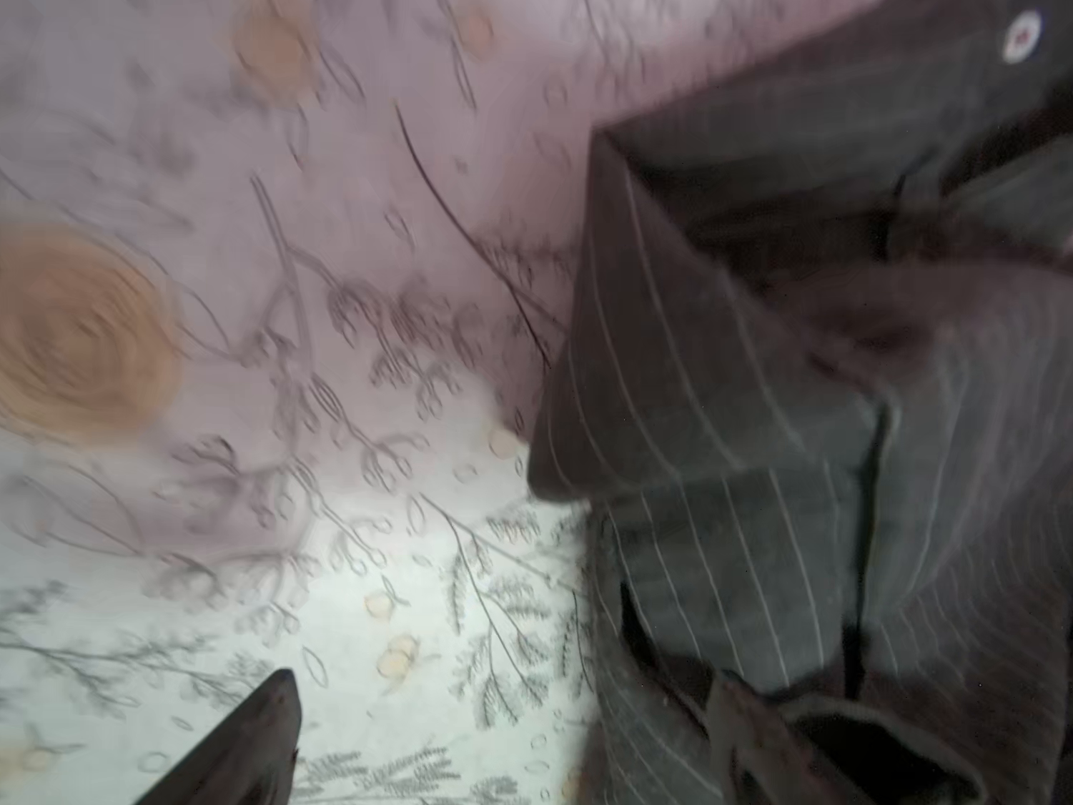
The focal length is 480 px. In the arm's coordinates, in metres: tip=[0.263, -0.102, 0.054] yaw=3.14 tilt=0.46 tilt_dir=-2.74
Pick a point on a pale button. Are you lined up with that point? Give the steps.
Pale button: at (1024, 35)
Spot straight below the gripper: (436, 569)
Offset right in the image ~ 0.166 m
Offset up in the image ~ 0.133 m
Image right, in the arm's axes = (cos(yaw), sin(yaw)) = (cos(3.14), sin(3.14)) = (-1.000, 0.002)
Image up, in the arm's axes = (-sin(yaw), cos(yaw)) = (-0.002, -1.000)
Move = offset right * image right + offset up * image up = 0.166 * (-1.000, 0.002) + 0.133 * (-0.002, -1.000) = (-0.166, -0.133) m
New position = tip + move = (0.263, -0.102) + (-0.166, -0.133) = (0.097, -0.235) m
Length of the move = sqrt((-0.166)**2 + (-0.133)**2) = 0.213 m
Lined up (within 0.02 m)? 0.213 >= 0.02, so no
